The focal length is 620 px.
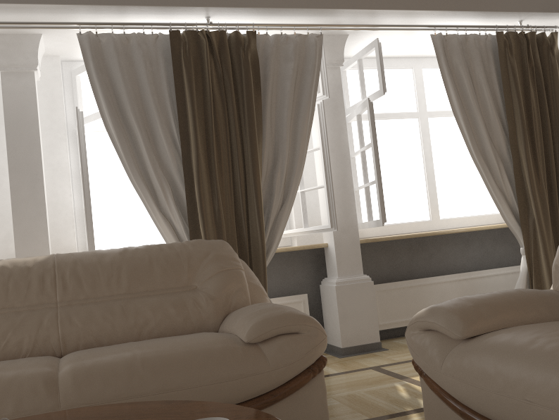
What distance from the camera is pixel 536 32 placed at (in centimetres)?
504

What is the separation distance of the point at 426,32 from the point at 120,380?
3.55 meters

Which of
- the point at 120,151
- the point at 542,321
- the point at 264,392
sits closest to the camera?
the point at 542,321

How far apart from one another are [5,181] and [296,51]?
2.13 meters

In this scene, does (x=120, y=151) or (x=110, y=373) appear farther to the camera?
(x=120, y=151)

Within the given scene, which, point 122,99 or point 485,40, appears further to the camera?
point 485,40

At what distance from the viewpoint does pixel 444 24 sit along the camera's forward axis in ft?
15.0

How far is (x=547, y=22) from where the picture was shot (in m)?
4.80

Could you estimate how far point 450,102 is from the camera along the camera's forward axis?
4.47m

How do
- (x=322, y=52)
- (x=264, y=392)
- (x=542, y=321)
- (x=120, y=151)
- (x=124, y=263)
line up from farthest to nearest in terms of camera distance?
1. (x=322, y=52)
2. (x=120, y=151)
3. (x=124, y=263)
4. (x=264, y=392)
5. (x=542, y=321)

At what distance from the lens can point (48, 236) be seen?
12.8 feet

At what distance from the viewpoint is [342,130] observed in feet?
15.0

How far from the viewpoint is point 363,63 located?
205 inches

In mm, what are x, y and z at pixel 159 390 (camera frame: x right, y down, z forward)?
(-446, 671, 2317)

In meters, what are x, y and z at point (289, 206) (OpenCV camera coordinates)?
(0.06, -0.02, 4.03)

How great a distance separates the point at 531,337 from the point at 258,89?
254 centimetres

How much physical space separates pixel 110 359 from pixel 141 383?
0.16 meters

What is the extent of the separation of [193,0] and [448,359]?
265cm

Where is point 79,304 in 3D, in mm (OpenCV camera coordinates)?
(-909, 428, 2837)

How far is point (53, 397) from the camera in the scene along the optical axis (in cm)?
222

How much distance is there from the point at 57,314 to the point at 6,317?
0.21m

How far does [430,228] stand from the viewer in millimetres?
5268

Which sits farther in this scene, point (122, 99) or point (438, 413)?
point (122, 99)
